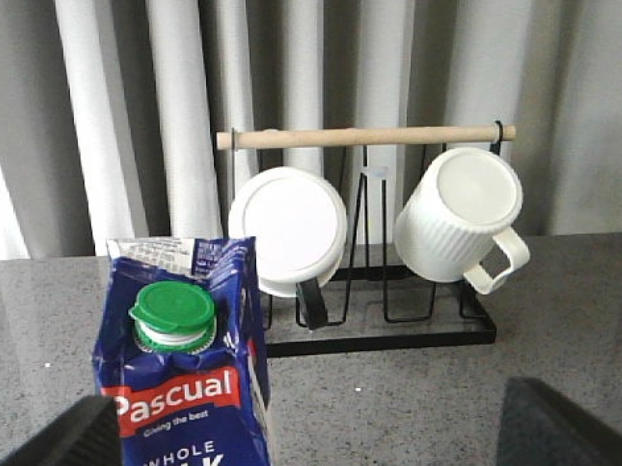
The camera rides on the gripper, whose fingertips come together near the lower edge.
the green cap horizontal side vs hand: left
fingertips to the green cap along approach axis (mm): 127
